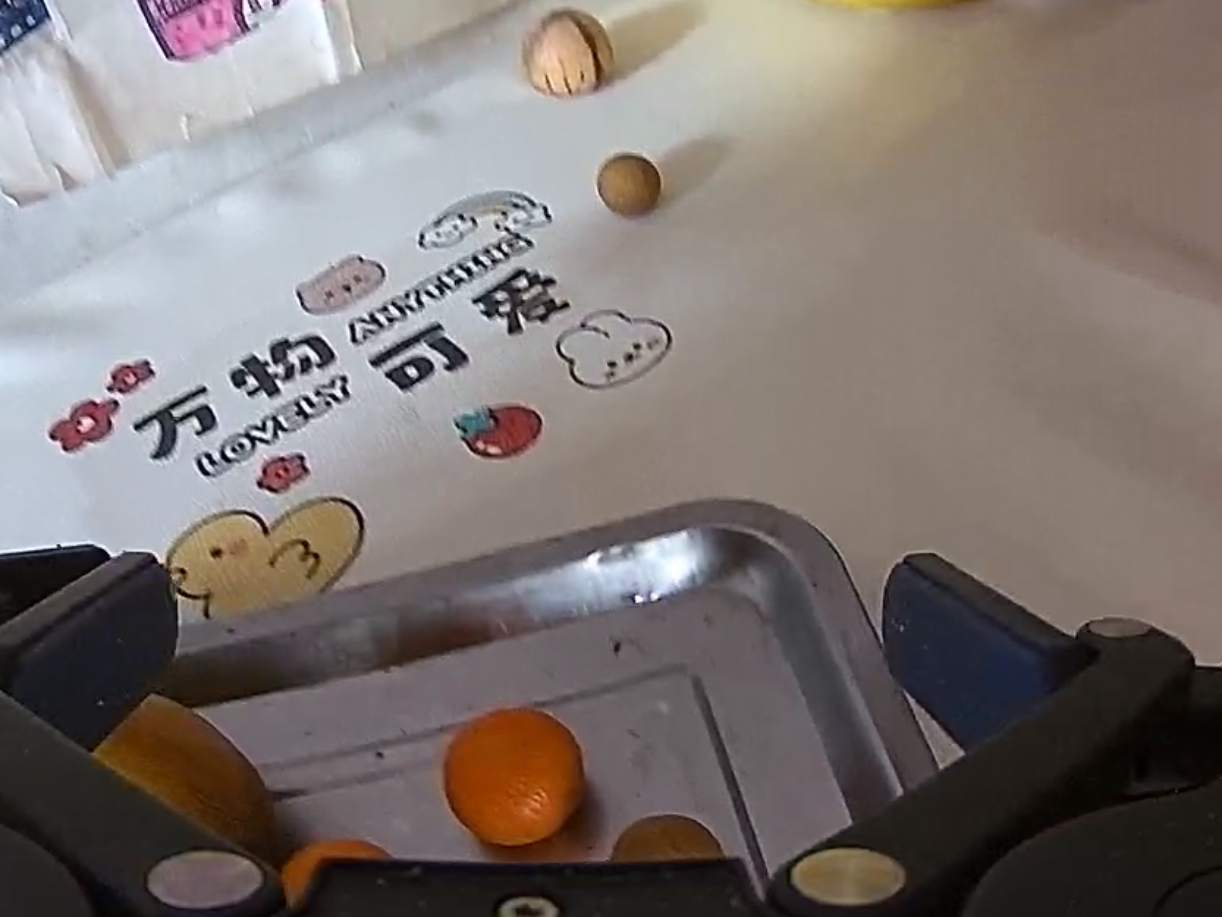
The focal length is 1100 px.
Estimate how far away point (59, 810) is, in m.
0.061
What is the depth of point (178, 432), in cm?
41.4
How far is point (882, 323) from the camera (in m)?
0.378
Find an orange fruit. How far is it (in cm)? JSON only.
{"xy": [512, 768], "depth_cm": 23.8}
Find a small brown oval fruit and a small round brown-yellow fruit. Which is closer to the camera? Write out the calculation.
Small brown oval fruit: pixel (627, 179), depth ≈ 45.9 cm
Small round brown-yellow fruit: pixel (569, 53), depth ≈ 55.0 cm
Depths: 45.9 < 55.0
Answer: small brown oval fruit
